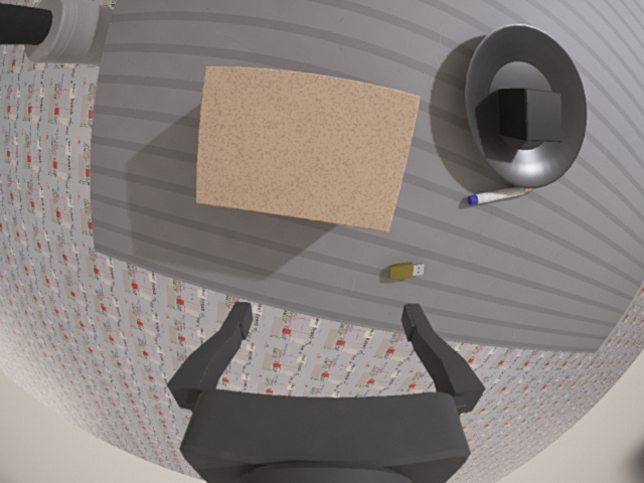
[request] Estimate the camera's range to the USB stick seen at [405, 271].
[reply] 28.3 centimetres
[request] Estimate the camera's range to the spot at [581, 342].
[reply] 36.3 centimetres
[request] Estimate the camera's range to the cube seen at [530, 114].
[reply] 17.4 centimetres
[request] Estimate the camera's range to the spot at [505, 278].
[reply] 29.7 centimetres
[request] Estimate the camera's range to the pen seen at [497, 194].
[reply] 24.5 centimetres
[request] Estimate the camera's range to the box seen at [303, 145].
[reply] 16.7 centimetres
